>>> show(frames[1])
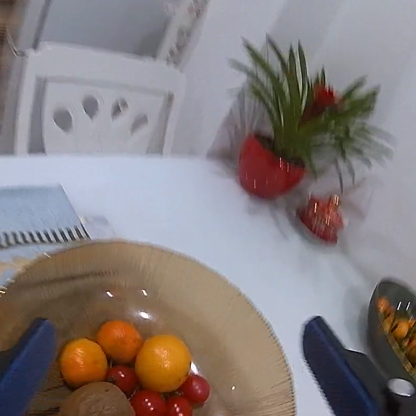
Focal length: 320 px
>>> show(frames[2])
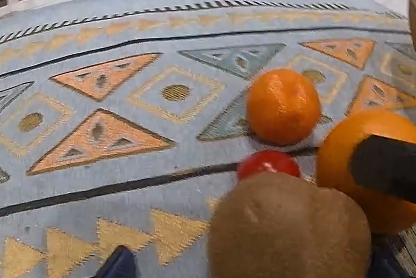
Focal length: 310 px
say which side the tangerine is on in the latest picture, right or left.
Right.
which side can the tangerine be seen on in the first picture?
Left.
